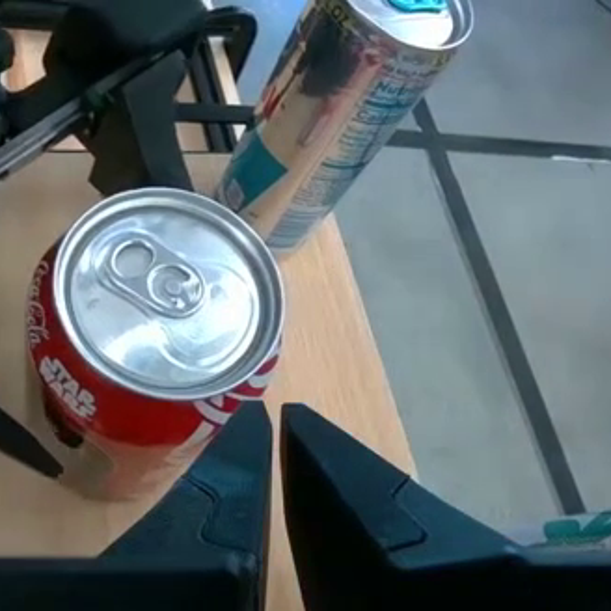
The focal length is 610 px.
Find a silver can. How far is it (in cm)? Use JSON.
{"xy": [371, 47], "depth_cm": 19.3}
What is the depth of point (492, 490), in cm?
146.6
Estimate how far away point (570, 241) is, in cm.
192.1
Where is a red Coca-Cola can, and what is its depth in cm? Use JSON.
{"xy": [155, 285], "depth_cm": 14.1}
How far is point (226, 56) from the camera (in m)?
0.55
